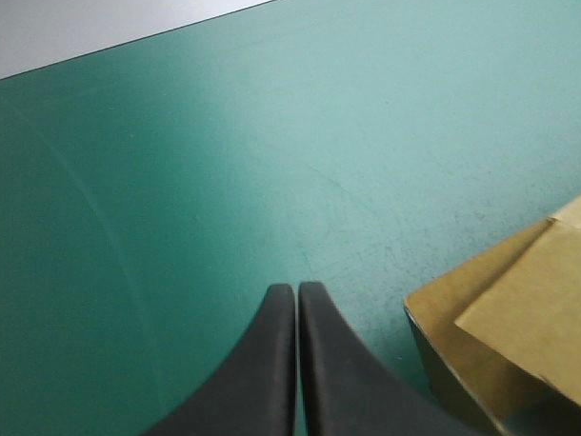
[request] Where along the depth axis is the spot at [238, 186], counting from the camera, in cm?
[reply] Its depth is about 44.5 centimeters.
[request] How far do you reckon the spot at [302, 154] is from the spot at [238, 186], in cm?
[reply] Around 6.9 centimeters, point to point.
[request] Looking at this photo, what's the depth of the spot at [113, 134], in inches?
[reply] 18.4 inches or so.
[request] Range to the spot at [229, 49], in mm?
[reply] About 497 millimeters.
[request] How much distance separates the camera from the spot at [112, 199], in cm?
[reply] Looks like 44.6 centimeters.
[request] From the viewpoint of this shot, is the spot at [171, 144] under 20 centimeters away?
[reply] No.
